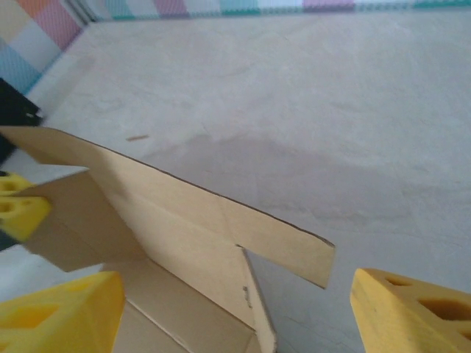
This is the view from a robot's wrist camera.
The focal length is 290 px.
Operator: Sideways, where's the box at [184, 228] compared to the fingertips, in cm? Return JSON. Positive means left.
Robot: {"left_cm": 3.7}
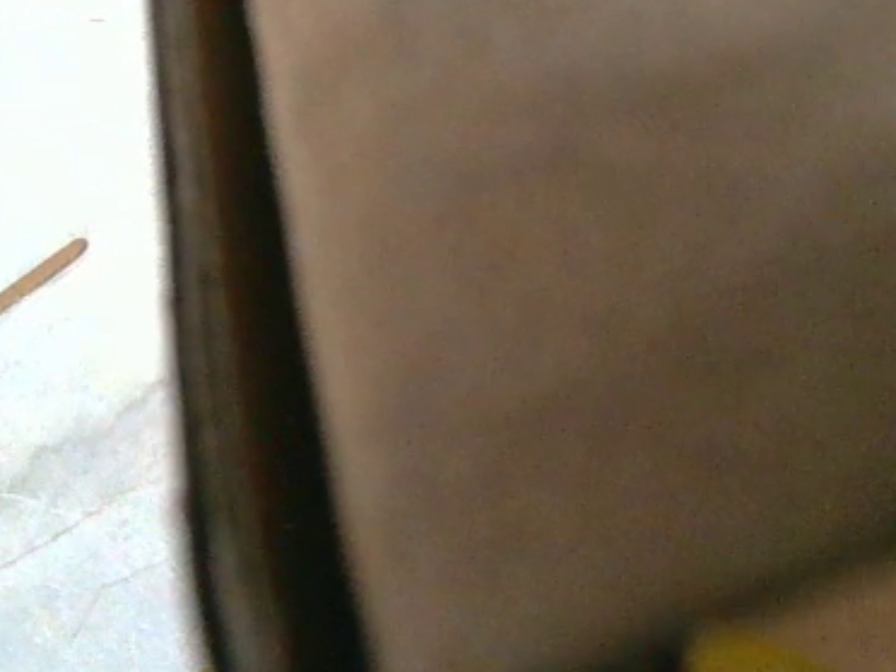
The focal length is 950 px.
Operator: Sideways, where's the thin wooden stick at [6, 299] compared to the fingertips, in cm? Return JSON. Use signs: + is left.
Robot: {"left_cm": 10.6}
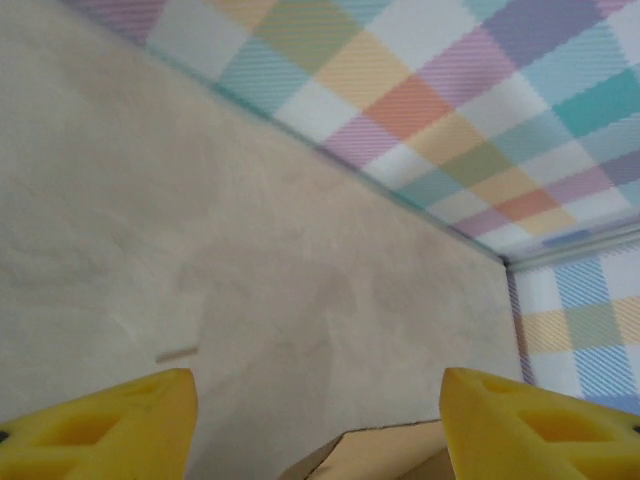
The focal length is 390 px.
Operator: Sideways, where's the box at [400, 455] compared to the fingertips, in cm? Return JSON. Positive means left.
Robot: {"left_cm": -5.1}
